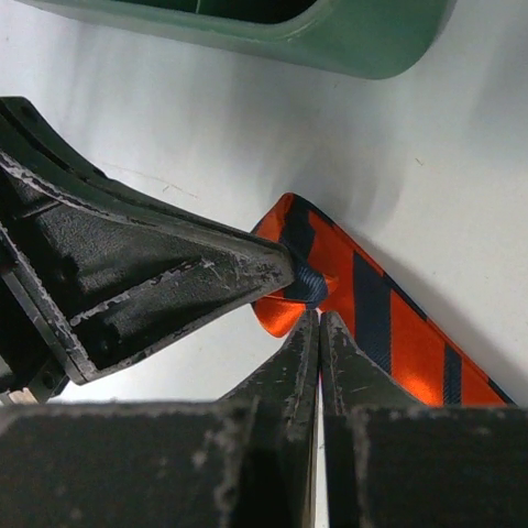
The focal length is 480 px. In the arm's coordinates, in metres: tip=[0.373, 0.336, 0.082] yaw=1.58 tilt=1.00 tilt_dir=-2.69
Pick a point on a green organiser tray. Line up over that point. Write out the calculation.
Green organiser tray: at (353, 37)
Going straight down, the gripper lands at: (406, 302)
Gap right in the picture ≈ 0.006 m (as if seen from straight overhead; perspective puts the point's pixel left of the landing spot)
Gap up in the picture ≈ 0.092 m
Picture right, in the arm's axes = (cos(yaw), sin(yaw)) = (cos(1.58), sin(1.58)) = (-0.009, 1.000)
Picture up, in the arm's axes = (-sin(yaw), cos(yaw)) = (-1.000, -0.009)
Move = gap right * picture right + gap up * picture up = 0.006 * (-0.009, 1.000) + 0.092 * (-1.000, -0.009) = (-0.092, 0.005) m
New position = tip + move = (0.373, 0.336) + (-0.092, 0.005) = (0.281, 0.341) m
Length of the move = sqrt((-0.092)^2 + 0.005^2) = 0.092 m
Already lined up (within 0.02 m)? 0.092 >= 0.02, so no
